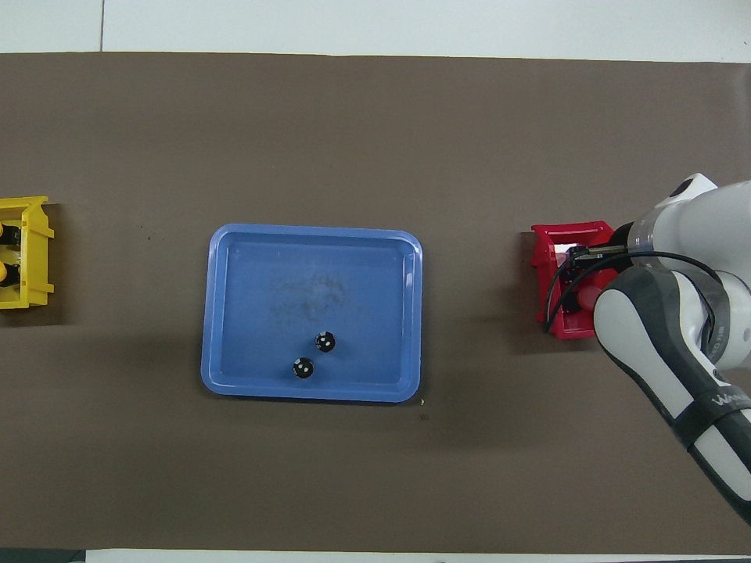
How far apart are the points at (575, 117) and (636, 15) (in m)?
0.219
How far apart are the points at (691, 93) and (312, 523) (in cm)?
93.0
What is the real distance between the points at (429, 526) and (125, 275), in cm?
61.3
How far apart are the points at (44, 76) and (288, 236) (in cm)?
49.4
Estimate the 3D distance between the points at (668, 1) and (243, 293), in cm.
87.9
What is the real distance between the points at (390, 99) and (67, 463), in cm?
76.9
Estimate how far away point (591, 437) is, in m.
0.830
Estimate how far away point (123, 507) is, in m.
0.815
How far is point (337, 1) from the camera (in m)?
0.916
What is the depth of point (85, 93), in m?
0.888
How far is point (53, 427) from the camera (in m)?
0.826
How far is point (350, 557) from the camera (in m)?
0.814
